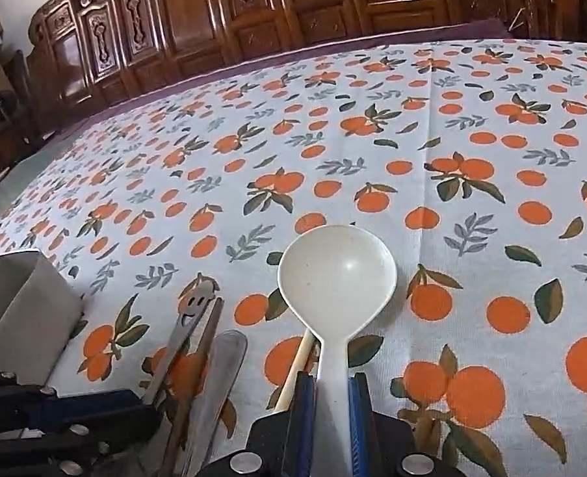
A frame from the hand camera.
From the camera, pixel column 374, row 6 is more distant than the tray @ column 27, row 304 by 81.4 cm.
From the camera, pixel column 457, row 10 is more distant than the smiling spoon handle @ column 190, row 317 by 72.2 cm.
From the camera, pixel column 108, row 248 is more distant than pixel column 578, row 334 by 18.6 cm.
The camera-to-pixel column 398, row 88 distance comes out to 39.5 cm.
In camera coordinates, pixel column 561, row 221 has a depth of 19.2 cm.
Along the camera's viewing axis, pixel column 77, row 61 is 151.5 cm out.
